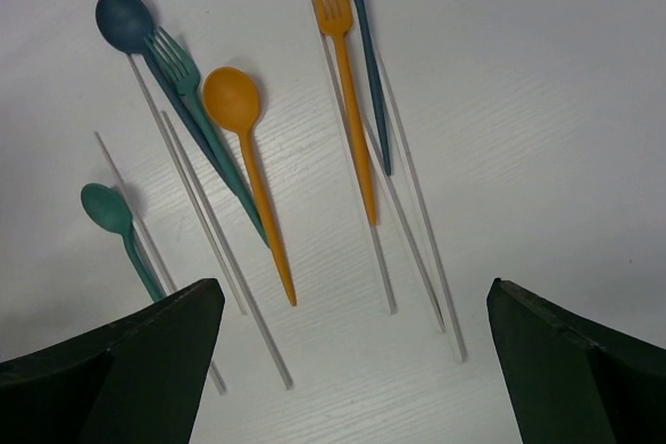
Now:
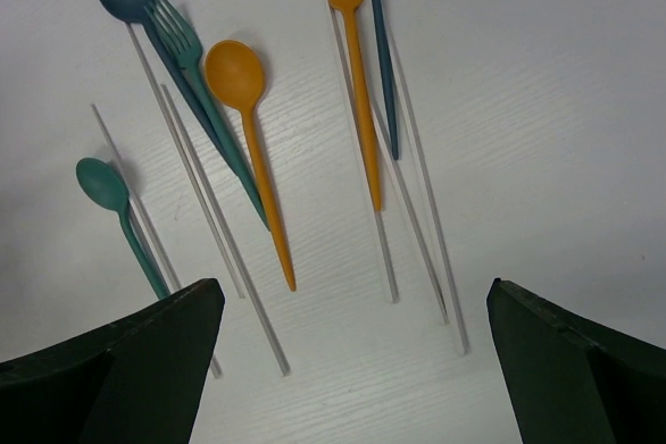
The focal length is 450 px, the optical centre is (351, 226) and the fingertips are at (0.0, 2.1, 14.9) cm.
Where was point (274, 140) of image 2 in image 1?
[271, 160]
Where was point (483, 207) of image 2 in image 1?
[475, 217]
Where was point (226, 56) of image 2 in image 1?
[223, 82]
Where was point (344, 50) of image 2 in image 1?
[336, 73]
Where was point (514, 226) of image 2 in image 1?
[507, 235]
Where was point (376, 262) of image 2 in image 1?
[373, 275]
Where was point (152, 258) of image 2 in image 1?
[157, 279]
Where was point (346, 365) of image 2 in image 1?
[347, 376]
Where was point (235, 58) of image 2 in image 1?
[232, 83]
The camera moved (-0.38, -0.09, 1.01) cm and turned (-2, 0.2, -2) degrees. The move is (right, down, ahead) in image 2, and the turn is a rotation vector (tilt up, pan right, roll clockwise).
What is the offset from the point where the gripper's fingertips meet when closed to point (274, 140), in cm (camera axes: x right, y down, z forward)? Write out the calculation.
Match in image 1: (271, 160)
Lens distortion: small
Corrected for the turn = (271, 160) rotated by (2, -0.2, 2) degrees = (272, 141)
Shift in x = 272 − 274 = -2 px, too small to triangulate
Depth by eye ≈ 31.3 cm
Right of the camera = (x − centre x) × depth / focal length = (274 − 351) × 31.3 / 450 = -5.4 cm
Down from the camera = (y − centre y) × depth / focal length = (140 − 226) × 31.3 / 450 = -6.0 cm
Offset = (right, down, depth) − fingertips = (-5.4, -6.0, 31.3) − (0.0, 2.1, 14.9) = (-5.4, -8.1, 16.4) cm
Is that point where the fingertips would close? no
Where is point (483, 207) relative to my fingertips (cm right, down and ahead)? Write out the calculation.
Match in image 1: (475, 217)
Lens distortion: small
Corrected for the turn = (475, 217) rotated by (2, -0.2, 2) degrees = (474, 206)
Shift in x = 474 − 483 = -9 px, too small to triangulate
Depth by eye ≈ 28.7 cm
Right of the camera = (x − centre x) × depth / focal length = (483 − 351) × 28.7 / 450 = 8.4 cm
Down from the camera = (y − centre y) × depth / focal length = (207 − 226) × 28.7 / 450 = -1.2 cm
Offset = (right, down, depth) − fingertips = (8.4, -1.2, 28.7) − (0.0, 2.1, 14.9) = (8.4, -3.3, 13.8) cm
Is that point where the fingertips would close? no
